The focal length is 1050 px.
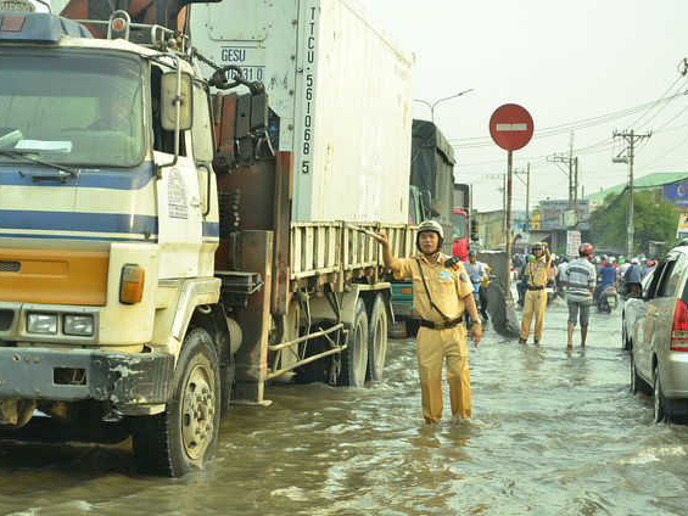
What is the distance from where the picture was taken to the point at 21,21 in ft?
19.8

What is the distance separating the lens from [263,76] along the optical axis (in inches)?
380

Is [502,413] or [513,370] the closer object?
[502,413]

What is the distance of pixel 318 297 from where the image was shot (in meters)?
10.5

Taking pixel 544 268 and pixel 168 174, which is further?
pixel 544 268

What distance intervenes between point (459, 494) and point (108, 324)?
256 cm

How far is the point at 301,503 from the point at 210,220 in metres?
1.98

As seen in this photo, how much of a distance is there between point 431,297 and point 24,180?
4158 mm

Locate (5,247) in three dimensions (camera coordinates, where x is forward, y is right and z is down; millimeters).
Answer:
(5690, -1839, -56)

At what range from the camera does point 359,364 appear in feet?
38.7

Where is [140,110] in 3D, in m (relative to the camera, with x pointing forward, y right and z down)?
(6.01, -1.17, -0.85)

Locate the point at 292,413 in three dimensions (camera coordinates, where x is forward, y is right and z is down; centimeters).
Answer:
(986, -48, 146)

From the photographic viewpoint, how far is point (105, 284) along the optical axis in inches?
223

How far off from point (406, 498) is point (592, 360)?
10.3 m

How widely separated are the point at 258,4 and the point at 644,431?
5214mm

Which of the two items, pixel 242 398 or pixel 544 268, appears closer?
pixel 242 398

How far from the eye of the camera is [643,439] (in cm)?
882

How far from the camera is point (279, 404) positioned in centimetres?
1036

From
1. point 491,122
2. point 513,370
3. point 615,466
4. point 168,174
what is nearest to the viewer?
point 168,174

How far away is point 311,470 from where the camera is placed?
729cm

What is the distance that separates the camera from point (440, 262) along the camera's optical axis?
29.8 ft

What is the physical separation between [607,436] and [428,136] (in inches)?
467

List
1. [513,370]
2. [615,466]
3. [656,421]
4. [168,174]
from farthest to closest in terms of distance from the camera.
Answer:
1. [513,370]
2. [656,421]
3. [615,466]
4. [168,174]
